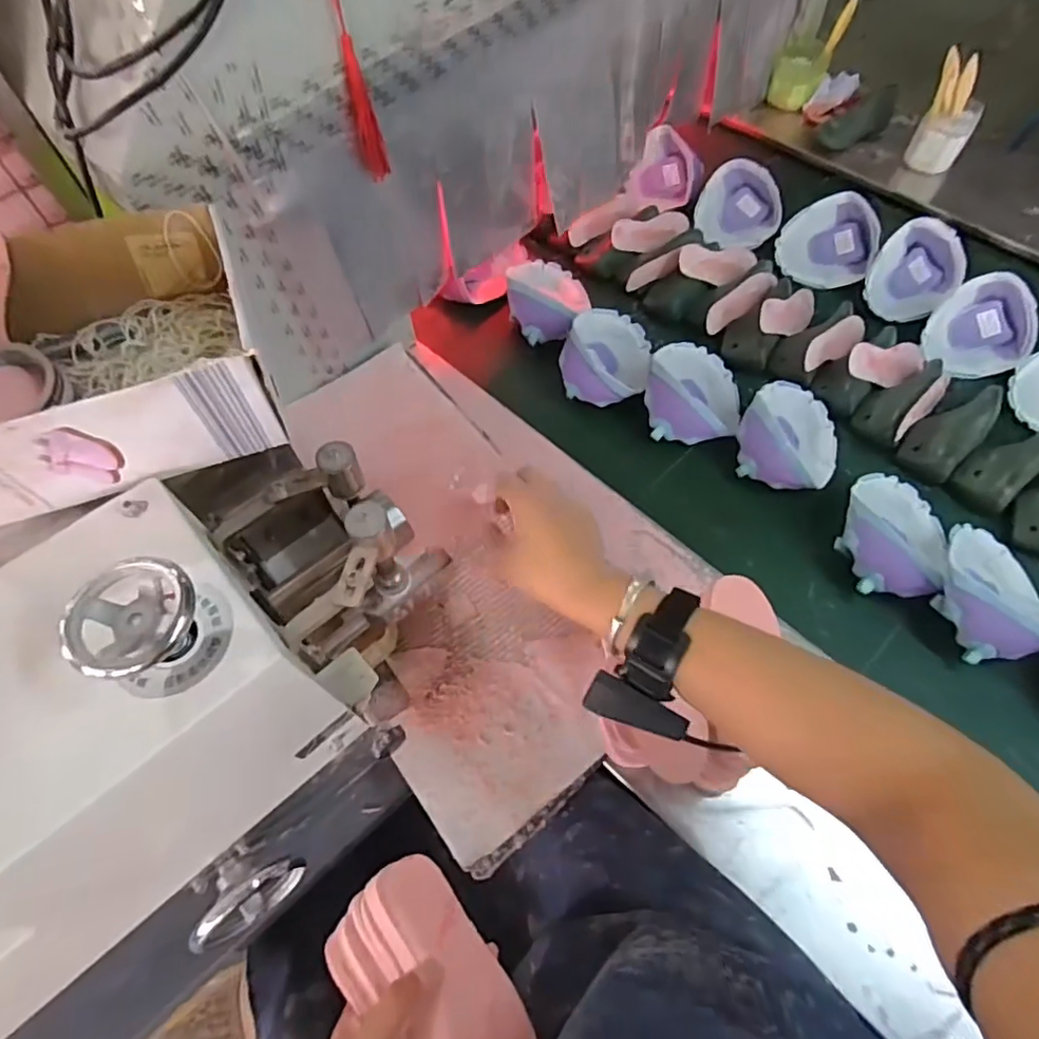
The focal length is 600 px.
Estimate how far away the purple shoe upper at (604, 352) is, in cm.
82.6
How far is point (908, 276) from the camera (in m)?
0.856
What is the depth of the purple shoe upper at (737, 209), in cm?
98.1
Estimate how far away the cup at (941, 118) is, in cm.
101.9
